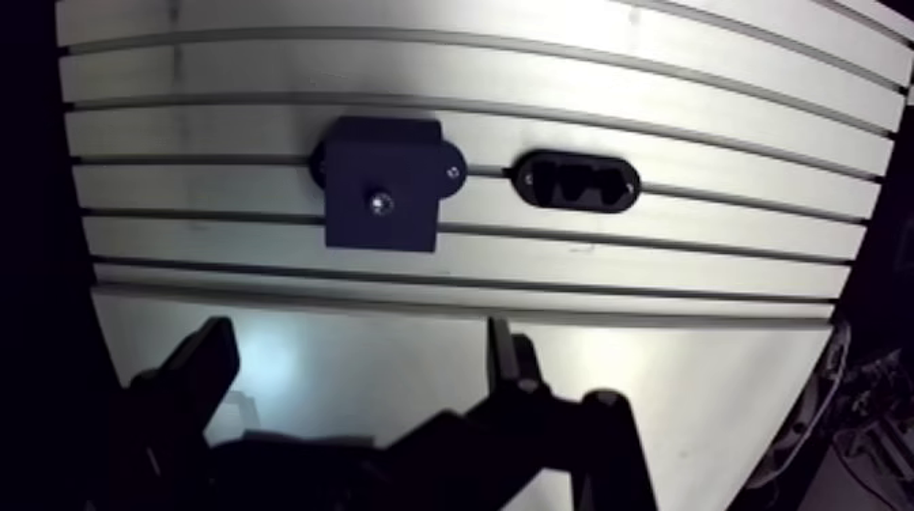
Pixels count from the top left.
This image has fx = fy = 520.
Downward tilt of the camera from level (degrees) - 64 degrees
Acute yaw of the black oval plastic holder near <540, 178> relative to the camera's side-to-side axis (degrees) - 4 degrees
